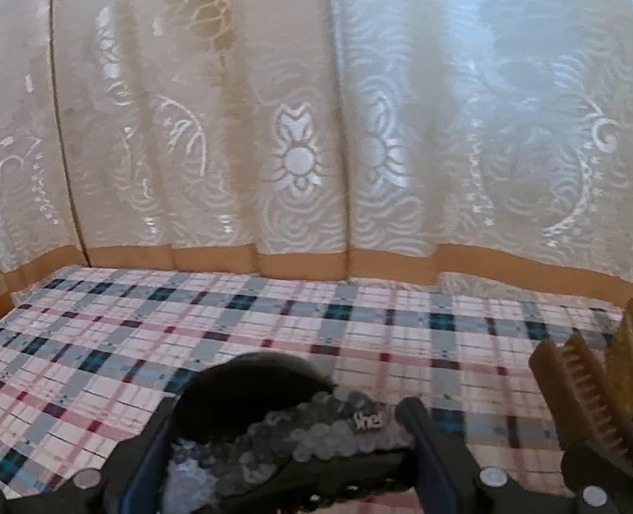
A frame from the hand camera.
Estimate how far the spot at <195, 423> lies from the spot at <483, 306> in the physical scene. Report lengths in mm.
Approximately 287 millimeters.
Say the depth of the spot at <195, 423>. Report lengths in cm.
I'd say 8.6 centimeters.
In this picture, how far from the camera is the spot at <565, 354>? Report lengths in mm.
I'd estimate 117 millimeters.
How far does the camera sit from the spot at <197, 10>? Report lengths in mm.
Its depth is about 270 millimeters.
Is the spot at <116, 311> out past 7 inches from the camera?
yep
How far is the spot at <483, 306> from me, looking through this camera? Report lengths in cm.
The camera is 30.9 centimeters from the spot at <483, 306>.
